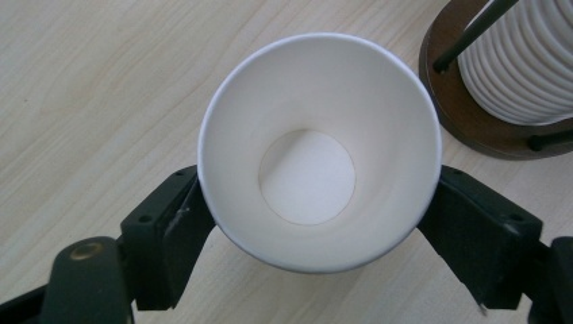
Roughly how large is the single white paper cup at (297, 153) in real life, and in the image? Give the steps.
Real span ≈ 6.4 cm
Edges: (199, 153), (441, 153)
Span in pixels = 441 - 199 = 242 px
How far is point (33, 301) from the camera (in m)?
0.057
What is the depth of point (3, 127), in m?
0.174
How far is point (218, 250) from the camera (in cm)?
16.3
